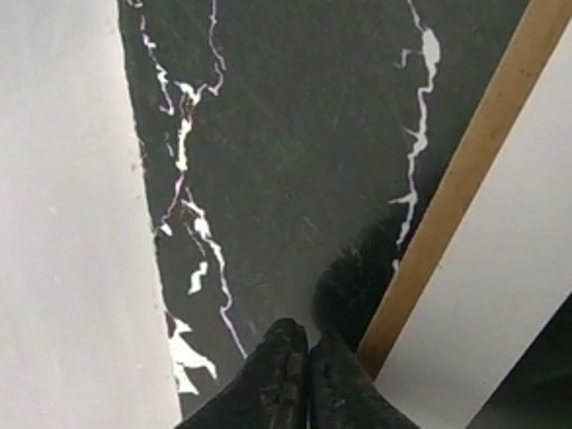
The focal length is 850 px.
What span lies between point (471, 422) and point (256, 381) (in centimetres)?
4.2

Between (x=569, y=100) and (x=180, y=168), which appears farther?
(x=180, y=168)

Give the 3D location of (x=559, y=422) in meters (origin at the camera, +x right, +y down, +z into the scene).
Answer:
(0.041, 0.031, 0.122)

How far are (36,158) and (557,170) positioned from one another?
144 mm

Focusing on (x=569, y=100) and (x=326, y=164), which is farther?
(x=326, y=164)

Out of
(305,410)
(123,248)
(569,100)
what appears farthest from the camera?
(123,248)

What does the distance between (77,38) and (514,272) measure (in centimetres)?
13.5

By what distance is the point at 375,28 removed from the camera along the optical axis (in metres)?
0.11

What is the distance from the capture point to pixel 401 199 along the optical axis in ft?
0.39

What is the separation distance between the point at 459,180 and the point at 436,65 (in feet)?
0.05

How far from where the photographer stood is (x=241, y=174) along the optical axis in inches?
5.49

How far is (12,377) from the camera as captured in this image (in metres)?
0.23

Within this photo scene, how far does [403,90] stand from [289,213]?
0.114 ft

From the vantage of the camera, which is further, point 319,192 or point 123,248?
point 123,248

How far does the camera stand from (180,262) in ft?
0.54

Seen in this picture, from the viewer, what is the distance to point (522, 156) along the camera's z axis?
10.0 centimetres

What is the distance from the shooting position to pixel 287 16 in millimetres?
116

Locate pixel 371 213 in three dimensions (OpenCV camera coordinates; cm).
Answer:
(1.3, 0.0, 12.5)

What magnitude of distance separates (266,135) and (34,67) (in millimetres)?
90

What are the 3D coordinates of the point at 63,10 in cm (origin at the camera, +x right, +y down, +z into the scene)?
(-5.2, -4.7, 20.0)

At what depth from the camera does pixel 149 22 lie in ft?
0.44

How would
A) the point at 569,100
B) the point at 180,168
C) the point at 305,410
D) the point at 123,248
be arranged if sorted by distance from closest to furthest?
the point at 569,100 → the point at 305,410 → the point at 180,168 → the point at 123,248

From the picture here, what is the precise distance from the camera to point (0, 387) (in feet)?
0.74
